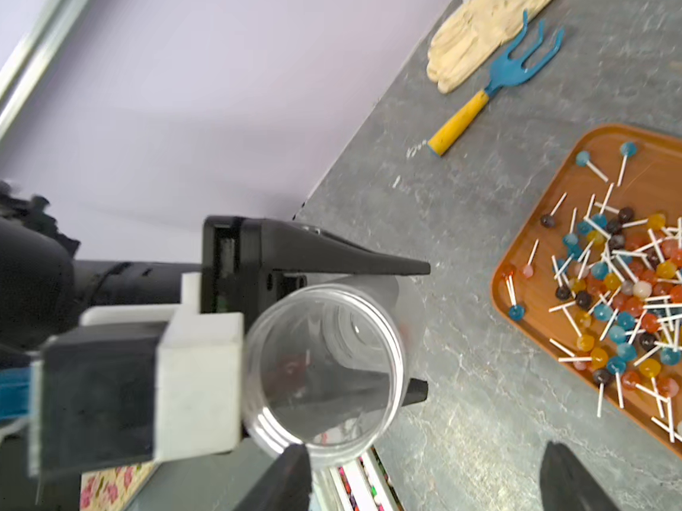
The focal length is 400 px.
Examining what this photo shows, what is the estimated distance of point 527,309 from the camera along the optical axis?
0.380 m

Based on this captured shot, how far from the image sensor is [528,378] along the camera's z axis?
1.188 ft

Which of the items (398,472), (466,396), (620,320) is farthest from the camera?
(398,472)

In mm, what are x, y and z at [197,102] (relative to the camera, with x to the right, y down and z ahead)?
(-208, -218, 655)

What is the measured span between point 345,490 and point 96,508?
626 millimetres

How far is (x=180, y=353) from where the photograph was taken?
0.114 metres

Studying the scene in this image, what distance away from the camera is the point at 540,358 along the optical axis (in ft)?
1.183

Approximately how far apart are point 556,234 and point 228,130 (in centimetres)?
53.0

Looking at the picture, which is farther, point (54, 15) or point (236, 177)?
point (236, 177)

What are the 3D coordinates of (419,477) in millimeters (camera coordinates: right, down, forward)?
(85, 218, 417)

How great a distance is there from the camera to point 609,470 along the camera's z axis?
293 mm

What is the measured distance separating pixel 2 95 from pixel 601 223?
0.713 meters

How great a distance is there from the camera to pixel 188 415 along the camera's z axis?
11.3 centimetres

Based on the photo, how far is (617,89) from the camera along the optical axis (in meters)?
0.382

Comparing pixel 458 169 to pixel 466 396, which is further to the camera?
pixel 458 169

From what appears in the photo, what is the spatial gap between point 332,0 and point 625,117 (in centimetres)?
47.3

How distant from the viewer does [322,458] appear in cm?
13.1

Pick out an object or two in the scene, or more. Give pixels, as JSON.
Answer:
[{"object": "clear jar", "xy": [325, 372]}]
